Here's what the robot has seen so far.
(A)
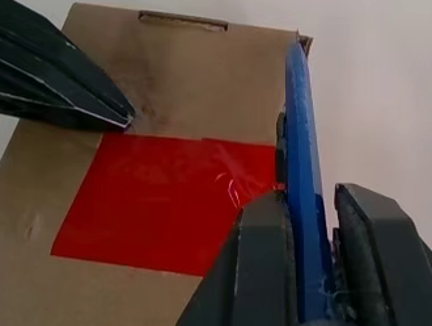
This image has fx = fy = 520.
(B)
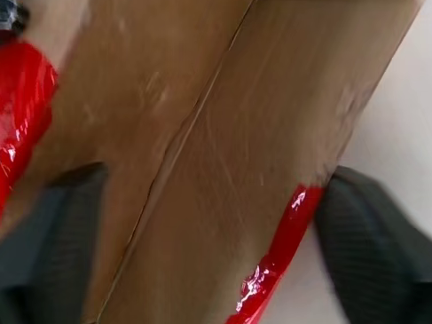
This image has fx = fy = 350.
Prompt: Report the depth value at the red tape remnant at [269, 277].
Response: About 0.089m.

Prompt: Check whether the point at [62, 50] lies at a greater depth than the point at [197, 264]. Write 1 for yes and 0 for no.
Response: 0

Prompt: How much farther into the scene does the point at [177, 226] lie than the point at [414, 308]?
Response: About 0.046m.

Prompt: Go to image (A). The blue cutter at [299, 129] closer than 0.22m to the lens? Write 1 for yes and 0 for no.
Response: 1

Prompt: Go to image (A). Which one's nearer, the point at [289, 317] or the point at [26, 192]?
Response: The point at [289, 317].

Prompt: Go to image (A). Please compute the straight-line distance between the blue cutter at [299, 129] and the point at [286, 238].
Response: About 0.034m.

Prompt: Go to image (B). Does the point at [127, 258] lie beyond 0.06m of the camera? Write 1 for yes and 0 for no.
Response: 1

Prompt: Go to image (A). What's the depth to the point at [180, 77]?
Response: About 0.176m.

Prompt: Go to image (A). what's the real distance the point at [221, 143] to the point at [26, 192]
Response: About 0.060m.

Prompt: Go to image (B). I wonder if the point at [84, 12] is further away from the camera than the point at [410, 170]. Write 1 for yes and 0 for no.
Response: 0

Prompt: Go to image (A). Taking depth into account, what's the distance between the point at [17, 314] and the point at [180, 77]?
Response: About 0.086m.

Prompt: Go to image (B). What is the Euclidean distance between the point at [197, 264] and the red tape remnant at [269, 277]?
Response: About 0.023m.

